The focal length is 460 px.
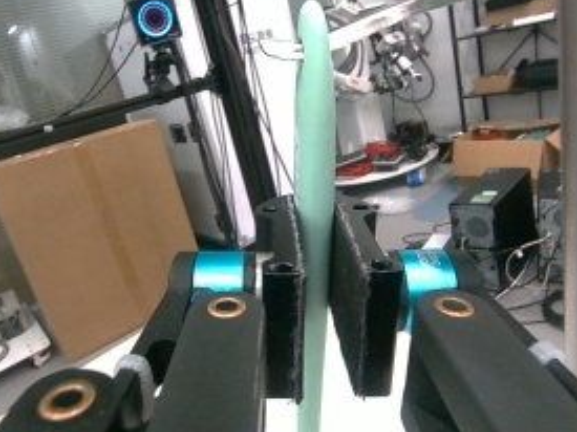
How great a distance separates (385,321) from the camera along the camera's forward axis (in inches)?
3.21

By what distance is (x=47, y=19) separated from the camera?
2.433m

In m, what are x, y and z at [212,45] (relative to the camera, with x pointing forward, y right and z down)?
(1.460, -0.245, -0.552)

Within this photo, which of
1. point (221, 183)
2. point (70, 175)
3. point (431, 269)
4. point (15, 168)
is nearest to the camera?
point (431, 269)

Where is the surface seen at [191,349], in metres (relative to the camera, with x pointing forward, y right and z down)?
(0.061, -0.013, 0.018)

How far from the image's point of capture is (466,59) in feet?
10.814

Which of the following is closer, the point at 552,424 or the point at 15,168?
the point at 552,424

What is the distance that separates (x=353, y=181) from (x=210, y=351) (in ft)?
10.272

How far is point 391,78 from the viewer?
336.0cm

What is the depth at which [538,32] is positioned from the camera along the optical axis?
2.986 meters

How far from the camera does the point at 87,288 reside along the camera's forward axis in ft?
6.632

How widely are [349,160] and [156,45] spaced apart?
220.8 cm

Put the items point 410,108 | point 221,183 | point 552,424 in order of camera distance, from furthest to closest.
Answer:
point 410,108
point 221,183
point 552,424

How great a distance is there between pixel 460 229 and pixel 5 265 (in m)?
2.286

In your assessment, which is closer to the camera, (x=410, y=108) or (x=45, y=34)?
(x=45, y=34)

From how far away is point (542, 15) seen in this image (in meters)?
2.893

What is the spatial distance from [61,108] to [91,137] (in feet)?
2.216

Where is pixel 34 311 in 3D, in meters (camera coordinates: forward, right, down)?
(2.345, -1.352, 0.508)

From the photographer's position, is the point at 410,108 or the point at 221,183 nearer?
the point at 221,183

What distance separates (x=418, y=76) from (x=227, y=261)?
11.944ft

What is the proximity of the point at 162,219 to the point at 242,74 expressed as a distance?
0.963 m

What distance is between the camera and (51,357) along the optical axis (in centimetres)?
208.0

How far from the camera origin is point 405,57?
338.3 cm
